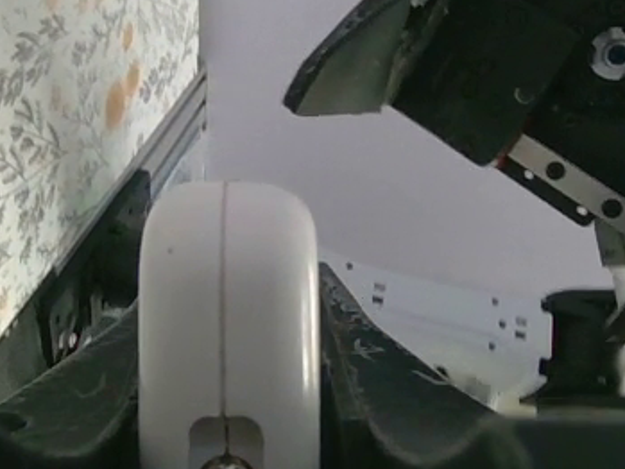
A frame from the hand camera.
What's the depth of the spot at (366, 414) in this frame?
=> approx. 7.9 centimeters
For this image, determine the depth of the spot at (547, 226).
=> approx. 88.7 centimeters
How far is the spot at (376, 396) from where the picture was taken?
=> approx. 8.4 centimeters
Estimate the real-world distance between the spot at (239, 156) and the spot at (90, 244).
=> approx. 35.3 centimeters
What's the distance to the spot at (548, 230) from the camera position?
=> approx. 88.8 centimeters
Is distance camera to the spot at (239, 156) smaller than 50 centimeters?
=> no
